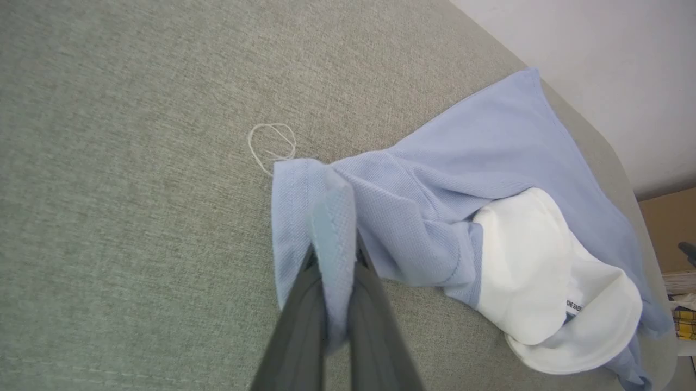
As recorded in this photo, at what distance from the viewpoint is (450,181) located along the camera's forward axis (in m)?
0.192

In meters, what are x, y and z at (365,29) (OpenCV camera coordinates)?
(0.016, -0.130, 0.215)

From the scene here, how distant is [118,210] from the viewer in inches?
4.67

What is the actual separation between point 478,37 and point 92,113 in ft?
1.285

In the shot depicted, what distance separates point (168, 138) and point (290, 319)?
11.6 centimetres

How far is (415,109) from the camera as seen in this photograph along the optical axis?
0.691ft

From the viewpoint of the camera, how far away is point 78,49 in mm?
122

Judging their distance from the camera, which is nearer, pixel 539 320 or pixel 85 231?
pixel 85 231

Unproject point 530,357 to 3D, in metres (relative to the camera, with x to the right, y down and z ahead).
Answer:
(0.137, 0.125, 0.193)

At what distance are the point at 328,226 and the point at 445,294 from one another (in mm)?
151

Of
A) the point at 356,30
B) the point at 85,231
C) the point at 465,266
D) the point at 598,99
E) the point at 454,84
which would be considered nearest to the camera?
the point at 85,231

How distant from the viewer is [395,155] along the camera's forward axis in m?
0.182

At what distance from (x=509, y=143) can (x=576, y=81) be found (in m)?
0.561

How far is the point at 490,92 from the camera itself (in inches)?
10.33

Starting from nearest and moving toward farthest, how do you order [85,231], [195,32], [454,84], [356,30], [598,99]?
[85,231] → [195,32] → [356,30] → [454,84] → [598,99]

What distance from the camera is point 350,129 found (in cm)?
17.8

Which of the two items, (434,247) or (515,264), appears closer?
(434,247)

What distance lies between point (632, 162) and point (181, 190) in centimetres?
120.7

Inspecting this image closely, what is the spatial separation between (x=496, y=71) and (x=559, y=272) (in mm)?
237

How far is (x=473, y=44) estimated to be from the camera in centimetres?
31.5

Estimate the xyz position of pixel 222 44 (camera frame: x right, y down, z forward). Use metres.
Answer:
(-0.072, -0.084, 0.153)

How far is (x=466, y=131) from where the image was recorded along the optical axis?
22.6 centimetres

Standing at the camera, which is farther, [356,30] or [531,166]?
[531,166]
